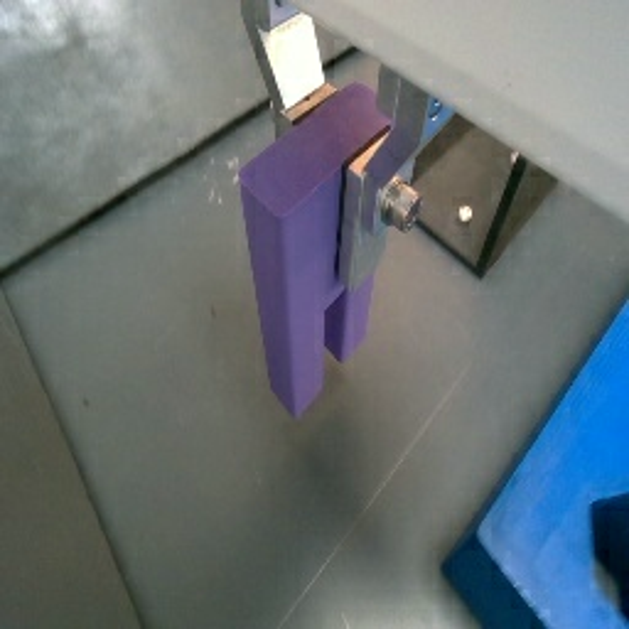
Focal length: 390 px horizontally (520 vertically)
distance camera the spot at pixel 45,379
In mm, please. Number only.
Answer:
233
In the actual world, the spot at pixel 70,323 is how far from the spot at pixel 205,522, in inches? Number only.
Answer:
5.5
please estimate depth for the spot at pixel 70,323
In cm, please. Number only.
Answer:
25.2
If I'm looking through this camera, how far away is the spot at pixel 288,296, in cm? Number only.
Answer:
13.9
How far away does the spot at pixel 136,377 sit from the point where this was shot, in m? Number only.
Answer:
0.233
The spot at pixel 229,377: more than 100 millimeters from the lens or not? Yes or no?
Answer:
Yes.
